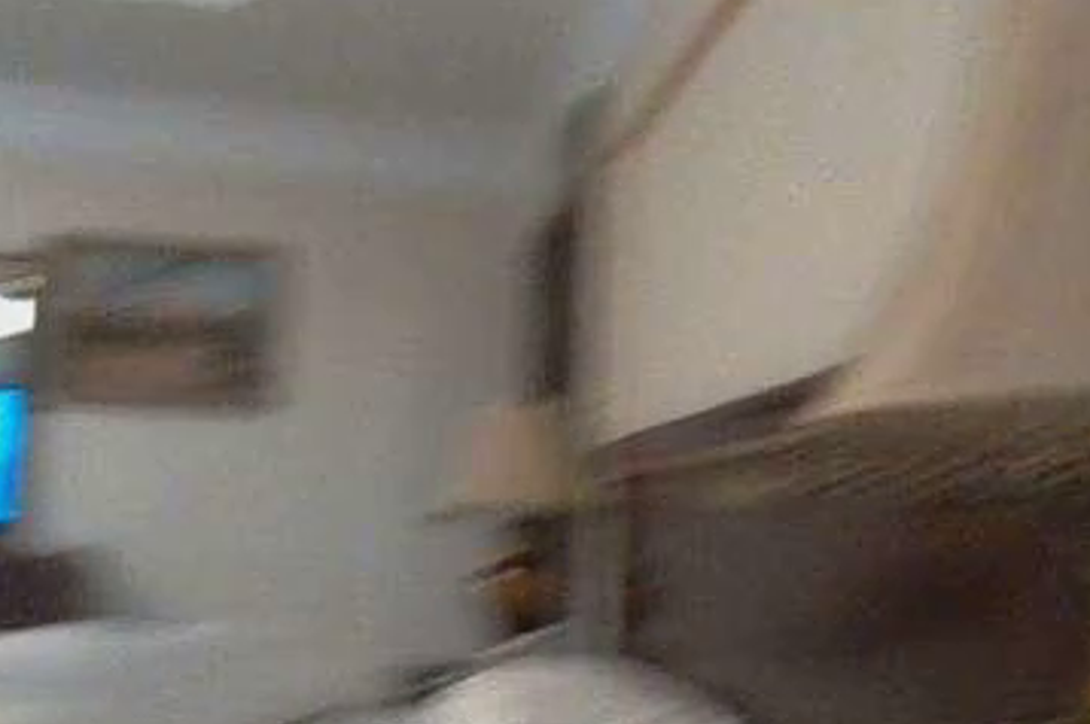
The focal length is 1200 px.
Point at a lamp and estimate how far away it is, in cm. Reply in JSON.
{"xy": [516, 473], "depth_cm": 312.1}
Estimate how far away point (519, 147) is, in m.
4.572
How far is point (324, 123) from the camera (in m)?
4.393
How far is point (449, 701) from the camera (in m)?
2.505
